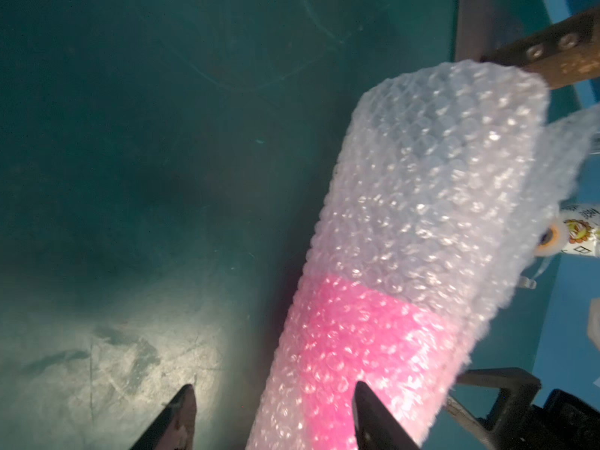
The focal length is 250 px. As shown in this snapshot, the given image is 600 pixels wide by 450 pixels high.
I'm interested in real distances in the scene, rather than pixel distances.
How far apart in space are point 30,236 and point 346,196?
0.151 m

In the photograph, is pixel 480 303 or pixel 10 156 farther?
pixel 480 303

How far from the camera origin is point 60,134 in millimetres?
101

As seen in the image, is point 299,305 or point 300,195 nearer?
point 299,305

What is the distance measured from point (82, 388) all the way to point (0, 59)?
5.52 inches

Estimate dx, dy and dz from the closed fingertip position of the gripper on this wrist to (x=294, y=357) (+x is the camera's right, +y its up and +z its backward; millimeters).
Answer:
(5, -17, -46)

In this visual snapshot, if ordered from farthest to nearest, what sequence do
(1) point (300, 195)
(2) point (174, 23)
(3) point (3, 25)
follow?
(1) point (300, 195) > (2) point (174, 23) > (3) point (3, 25)

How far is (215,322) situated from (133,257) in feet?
0.198

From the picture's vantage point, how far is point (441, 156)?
0.121m

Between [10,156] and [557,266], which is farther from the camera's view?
[557,266]

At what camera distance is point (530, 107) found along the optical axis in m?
0.113

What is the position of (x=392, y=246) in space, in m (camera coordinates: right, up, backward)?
(0.044, -0.010, -0.126)

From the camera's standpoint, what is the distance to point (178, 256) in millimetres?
134

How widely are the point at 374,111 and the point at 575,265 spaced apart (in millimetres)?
659

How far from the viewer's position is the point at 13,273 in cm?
9.6

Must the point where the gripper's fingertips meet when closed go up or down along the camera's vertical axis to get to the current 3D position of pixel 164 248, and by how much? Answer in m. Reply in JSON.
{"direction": "up", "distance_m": 0.040}

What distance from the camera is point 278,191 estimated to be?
167 mm

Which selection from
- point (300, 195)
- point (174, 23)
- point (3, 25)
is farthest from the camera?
point (300, 195)

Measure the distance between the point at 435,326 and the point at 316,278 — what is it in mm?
60

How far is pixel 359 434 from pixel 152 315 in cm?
11.2

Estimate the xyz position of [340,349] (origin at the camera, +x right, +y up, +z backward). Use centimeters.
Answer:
(2.0, -5.9, -12.8)

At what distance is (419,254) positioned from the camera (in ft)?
0.400

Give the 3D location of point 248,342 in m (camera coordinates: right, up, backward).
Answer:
(-0.036, -0.074, -0.165)

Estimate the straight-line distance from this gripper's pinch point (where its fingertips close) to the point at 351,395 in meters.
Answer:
0.050

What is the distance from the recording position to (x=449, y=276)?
0.121m

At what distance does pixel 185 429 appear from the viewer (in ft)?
0.245

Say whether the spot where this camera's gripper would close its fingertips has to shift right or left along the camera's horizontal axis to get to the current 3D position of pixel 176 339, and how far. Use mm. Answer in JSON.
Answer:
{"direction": "left", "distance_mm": 63}
